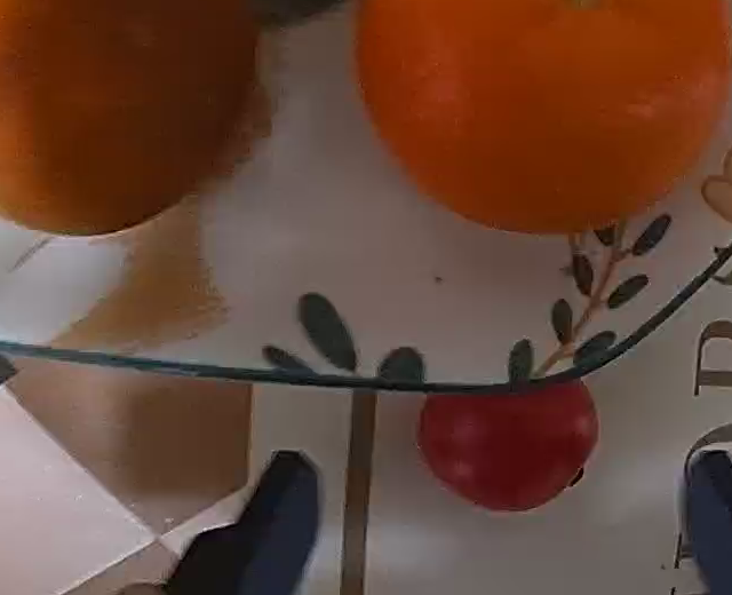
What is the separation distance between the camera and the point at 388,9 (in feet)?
0.322

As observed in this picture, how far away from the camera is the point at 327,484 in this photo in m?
0.139

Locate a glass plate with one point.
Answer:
[375, 373]

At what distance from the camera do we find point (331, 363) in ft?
0.368

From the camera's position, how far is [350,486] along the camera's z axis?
0.139 m

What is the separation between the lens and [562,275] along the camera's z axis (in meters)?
0.127

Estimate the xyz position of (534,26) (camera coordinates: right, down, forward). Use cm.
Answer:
(2.2, -3.7, 8.9)

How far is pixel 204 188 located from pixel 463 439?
0.067 m

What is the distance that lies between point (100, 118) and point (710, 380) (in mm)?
137

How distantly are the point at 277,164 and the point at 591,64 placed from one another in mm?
65

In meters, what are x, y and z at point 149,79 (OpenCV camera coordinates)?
(-0.030, -0.028, 0.088)

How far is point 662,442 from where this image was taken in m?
0.145

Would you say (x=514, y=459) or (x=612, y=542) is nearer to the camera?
(x=514, y=459)

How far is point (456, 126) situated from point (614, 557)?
0.342 ft

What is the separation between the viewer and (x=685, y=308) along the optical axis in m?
0.147

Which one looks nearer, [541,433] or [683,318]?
[541,433]

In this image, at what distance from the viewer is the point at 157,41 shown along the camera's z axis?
87 mm
